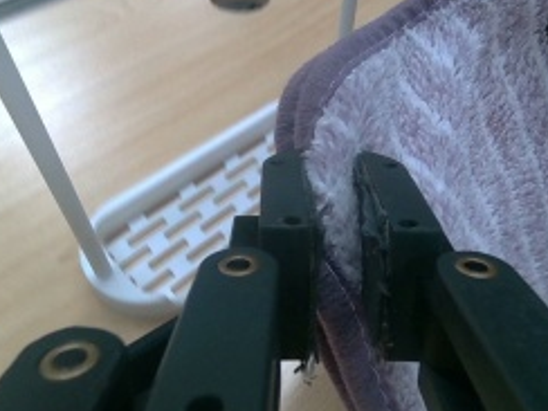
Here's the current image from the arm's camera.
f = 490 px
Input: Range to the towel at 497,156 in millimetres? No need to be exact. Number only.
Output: 138
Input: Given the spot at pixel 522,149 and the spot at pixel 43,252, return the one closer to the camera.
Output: spot at pixel 522,149
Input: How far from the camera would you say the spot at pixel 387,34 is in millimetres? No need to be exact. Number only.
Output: 115
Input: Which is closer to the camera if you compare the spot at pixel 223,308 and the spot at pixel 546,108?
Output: spot at pixel 223,308
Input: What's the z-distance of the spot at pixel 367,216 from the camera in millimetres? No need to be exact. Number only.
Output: 96
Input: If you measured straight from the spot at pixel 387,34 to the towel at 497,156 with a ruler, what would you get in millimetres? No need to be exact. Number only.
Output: 52
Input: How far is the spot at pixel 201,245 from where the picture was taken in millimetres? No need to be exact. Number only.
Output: 247
